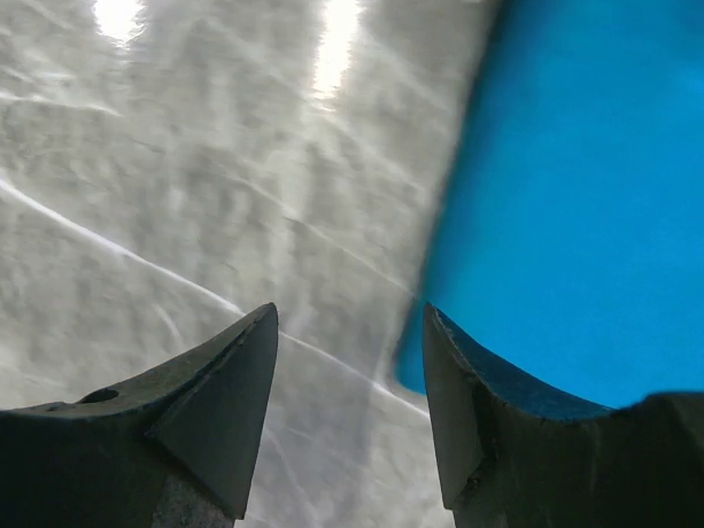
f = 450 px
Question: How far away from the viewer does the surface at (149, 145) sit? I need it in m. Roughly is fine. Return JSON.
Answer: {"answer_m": 0.15}

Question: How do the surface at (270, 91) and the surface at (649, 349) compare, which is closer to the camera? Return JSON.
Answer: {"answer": "surface at (270, 91)"}

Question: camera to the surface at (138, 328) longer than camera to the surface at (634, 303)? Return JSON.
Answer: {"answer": false}

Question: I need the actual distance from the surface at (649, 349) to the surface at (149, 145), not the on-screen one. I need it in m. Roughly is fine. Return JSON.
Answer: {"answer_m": 0.23}

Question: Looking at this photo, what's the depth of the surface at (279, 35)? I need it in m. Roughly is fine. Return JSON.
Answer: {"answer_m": 0.15}

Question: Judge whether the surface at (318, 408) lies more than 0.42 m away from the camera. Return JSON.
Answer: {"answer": false}

